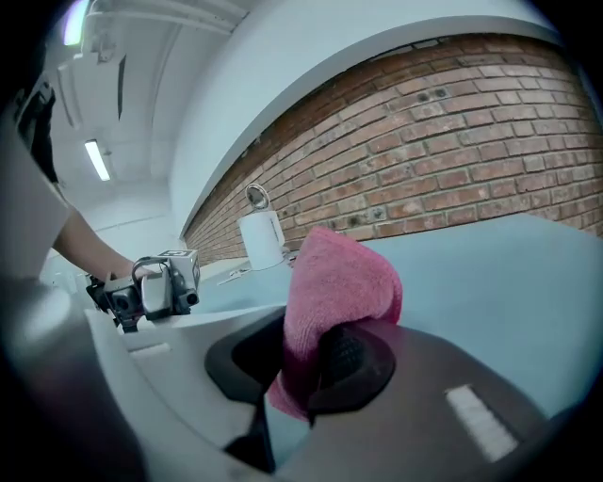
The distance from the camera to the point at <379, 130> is 15 inches.
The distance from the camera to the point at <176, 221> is 93 inches.
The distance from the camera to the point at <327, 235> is 4 inches.
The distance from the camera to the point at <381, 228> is 18 inches.
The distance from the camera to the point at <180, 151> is 56 inches.
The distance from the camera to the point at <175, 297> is 6 inches.
